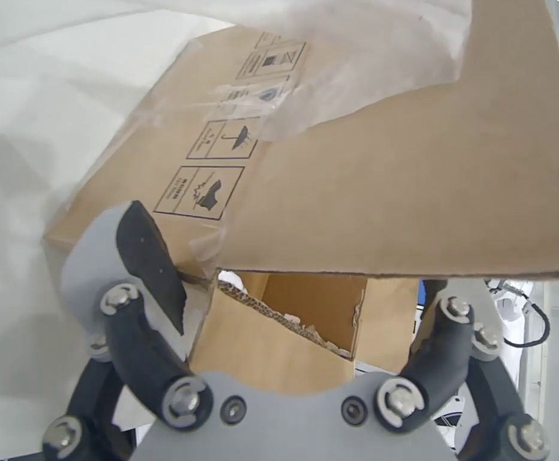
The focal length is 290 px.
farther from camera (the spot at pixel (189, 417) vs the spot at pixel (47, 96))	The spot at pixel (47, 96)
depth at the spot at pixel (36, 118)	7.6 in
depth of the spot at pixel (146, 77)	10.0 in
